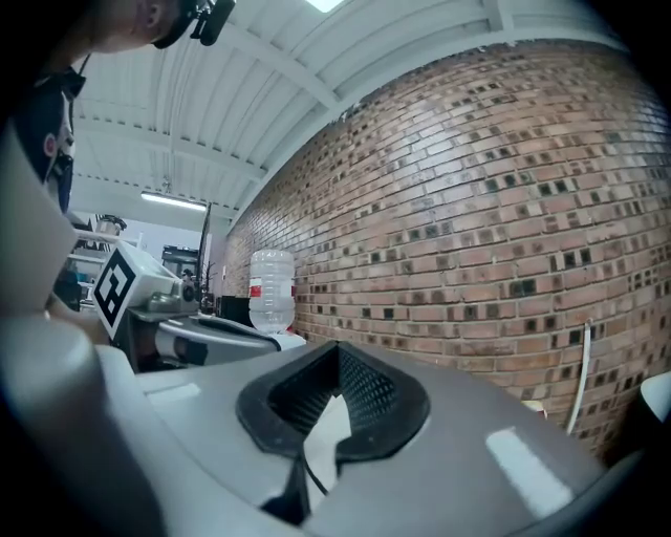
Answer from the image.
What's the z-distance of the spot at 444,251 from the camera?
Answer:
Roughly 497 millimetres from the viewpoint.
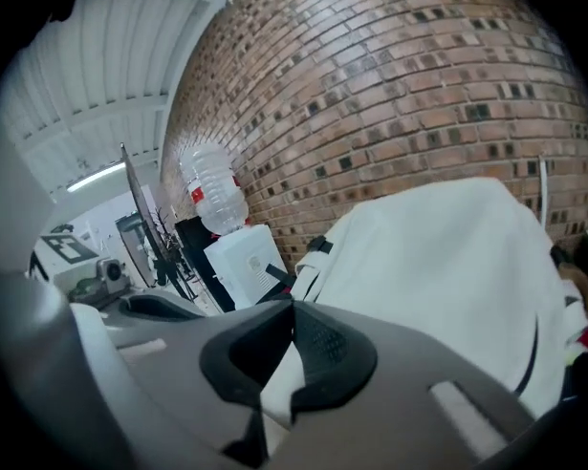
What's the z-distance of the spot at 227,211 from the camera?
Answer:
Roughly 627 millimetres from the viewpoint.
